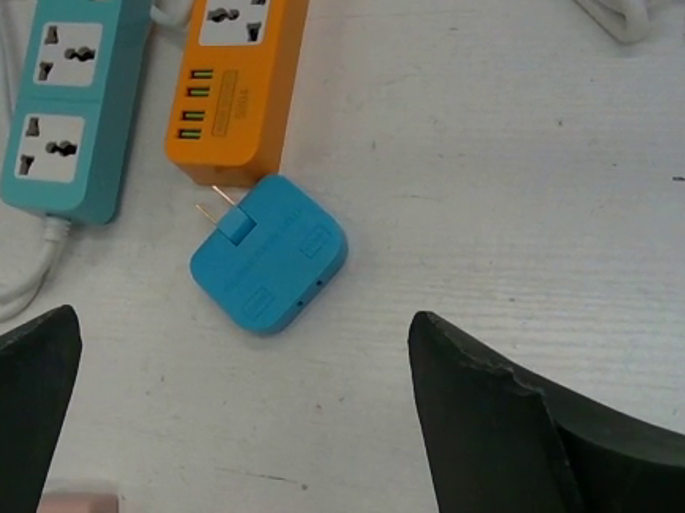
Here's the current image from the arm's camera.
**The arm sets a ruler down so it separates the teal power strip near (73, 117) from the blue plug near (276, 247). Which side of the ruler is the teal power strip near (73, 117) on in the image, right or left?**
Left.

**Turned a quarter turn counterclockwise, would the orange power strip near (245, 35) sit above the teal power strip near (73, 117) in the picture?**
Yes.

